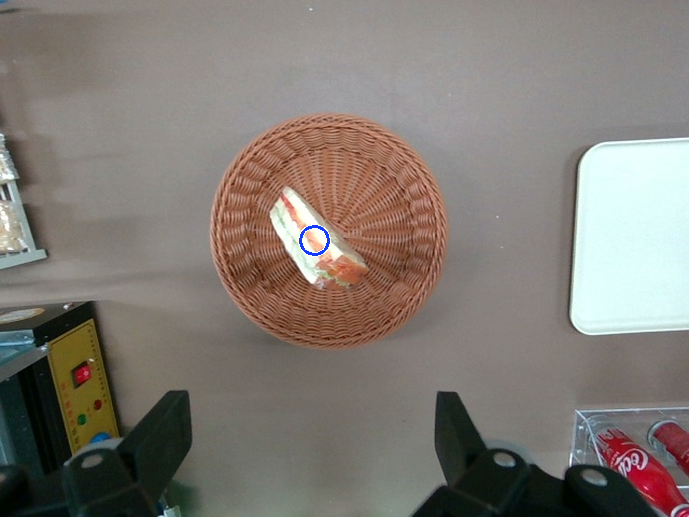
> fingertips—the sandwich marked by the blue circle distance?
31.1 centimetres.
